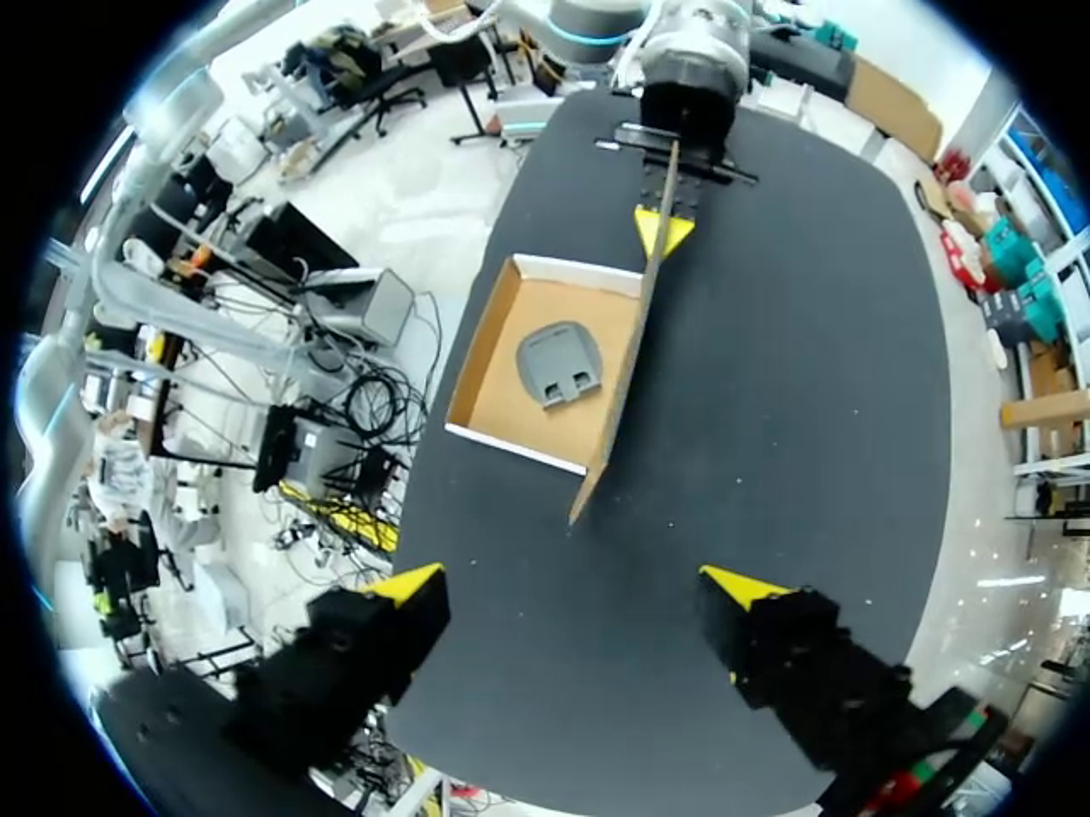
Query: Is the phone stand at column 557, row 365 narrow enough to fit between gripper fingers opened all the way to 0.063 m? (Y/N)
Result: N.
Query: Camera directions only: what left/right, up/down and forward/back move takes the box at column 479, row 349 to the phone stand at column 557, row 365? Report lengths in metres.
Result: Right 0.081 m; down 0.019 m; back 0.007 m.
